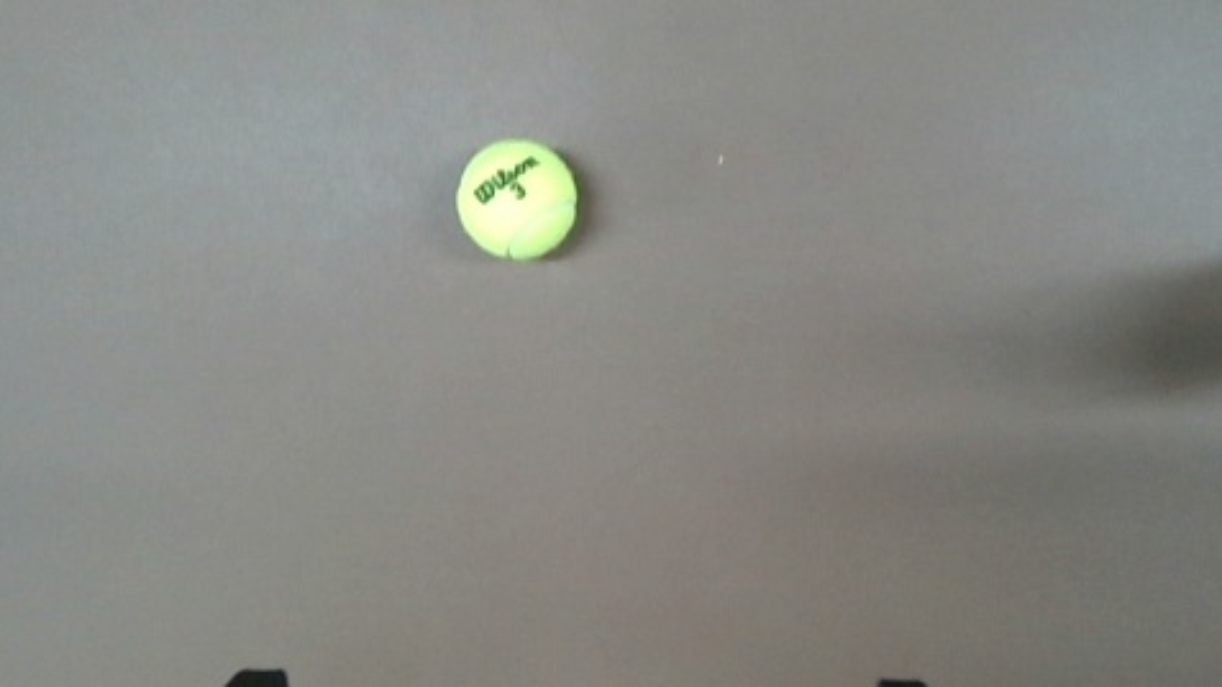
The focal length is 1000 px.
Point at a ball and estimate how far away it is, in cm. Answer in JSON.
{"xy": [516, 201], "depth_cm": 55.7}
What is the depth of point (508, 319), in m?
0.63
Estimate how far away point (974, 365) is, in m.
0.62
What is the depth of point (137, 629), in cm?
66.6
